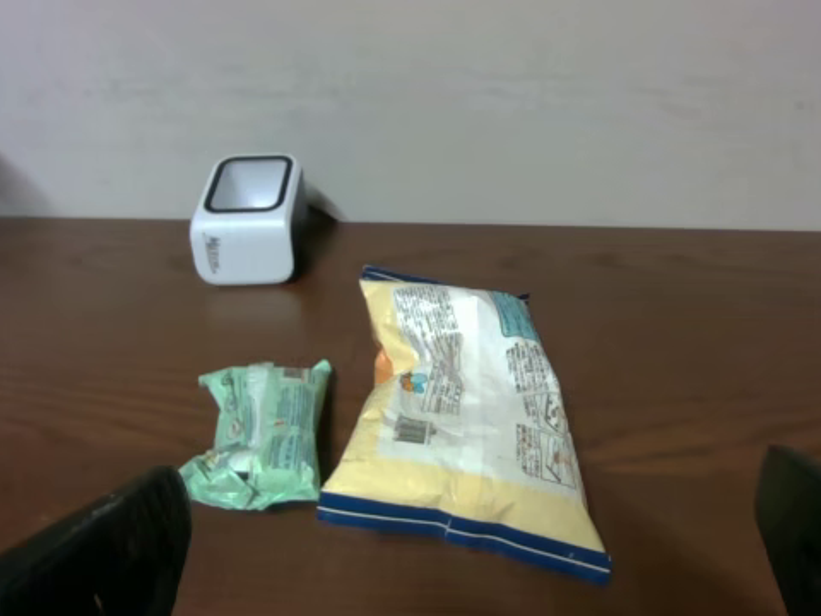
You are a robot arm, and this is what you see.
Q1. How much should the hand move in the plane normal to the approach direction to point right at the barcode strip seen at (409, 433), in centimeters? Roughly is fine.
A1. Move the gripper 2 cm to the left and 9 cm down.

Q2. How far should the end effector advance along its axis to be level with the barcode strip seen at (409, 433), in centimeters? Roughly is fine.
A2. It's 14 cm.

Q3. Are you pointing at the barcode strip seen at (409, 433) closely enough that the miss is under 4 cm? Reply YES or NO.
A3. NO

